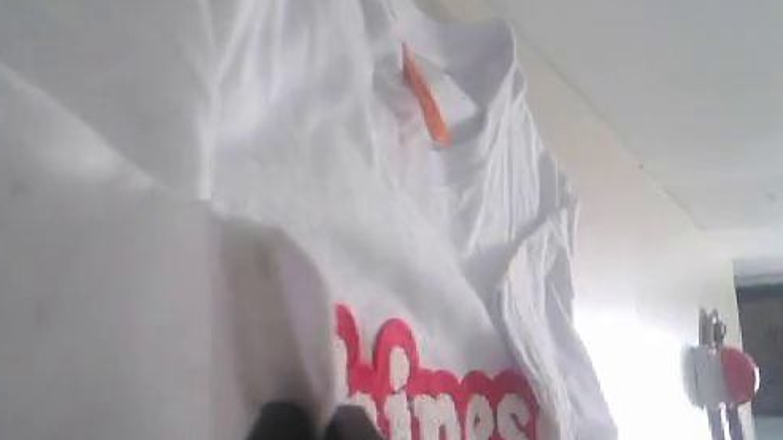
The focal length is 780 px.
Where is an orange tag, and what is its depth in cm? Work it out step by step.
Position in the image: (410, 70)
Edges: (403, 52), (445, 145)
Apparent size = √((445 − 403)² + (145 − 52)²) = 102 px
True size ≈ 4.7 cm
Depth = focal length × true size ÷ apparent size = 780 × 4.7 ÷ 102 = 35.9 cm
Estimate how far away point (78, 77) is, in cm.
18.2
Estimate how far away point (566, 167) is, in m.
0.595
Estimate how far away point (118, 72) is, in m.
0.189
